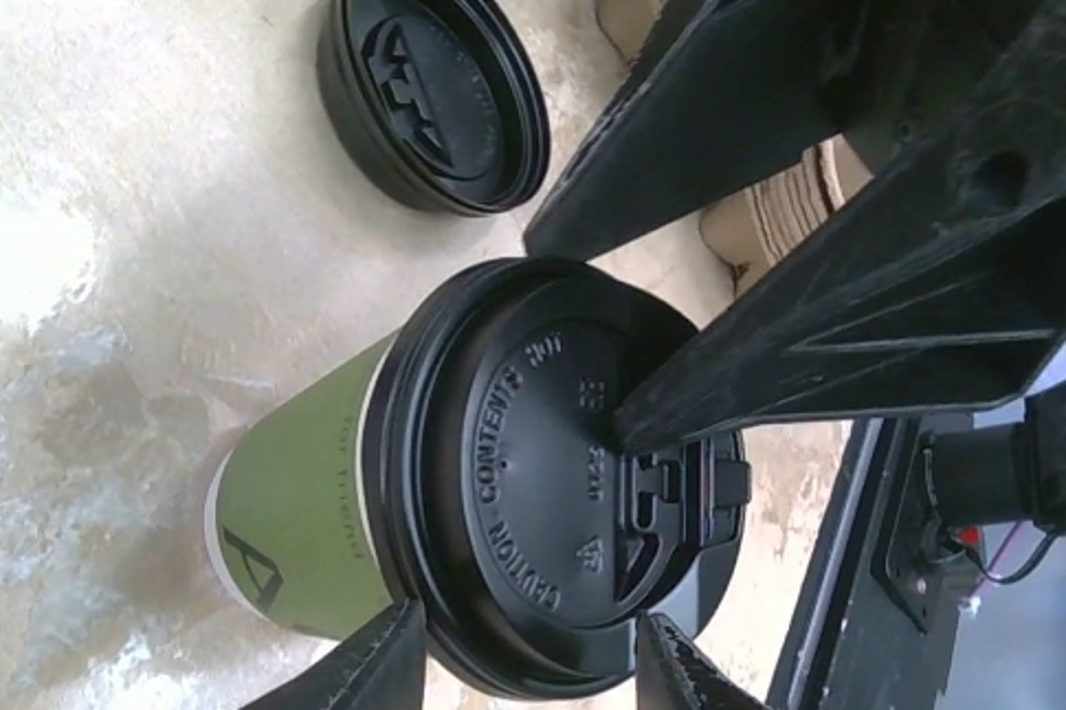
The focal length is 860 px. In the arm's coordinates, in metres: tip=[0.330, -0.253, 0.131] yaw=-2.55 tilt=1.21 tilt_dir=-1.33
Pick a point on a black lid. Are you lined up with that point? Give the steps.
Black lid: at (431, 91)
Spot straight below the gripper: (526, 625)
Offset right in the picture ≈ 0.045 m (measured in the arm's xy plane; from this camera angle, the point appears left of the landing spot)
Offset up in the picture ≈ 0.191 m
Picture right, in the arm's axes = (cos(yaw), sin(yaw)) = (cos(-2.55), sin(-2.55)) = (-0.830, -0.558)
Picture up, in the arm's axes = (-sin(yaw), cos(yaw)) = (0.558, -0.830)
Move = offset right * picture right + offset up * picture up = 0.045 * (-0.830, -0.558) + 0.191 * (0.558, -0.830) = (0.069, -0.184) m
Goal = tip + move = (0.330, -0.253) + (0.069, -0.184) = (0.399, -0.437) m
Distance to move = sqrt(0.069^2 + (-0.184)^2) = 0.197 m
Lined up (within 0.02 m)? 0.197 >= 0.02, so no
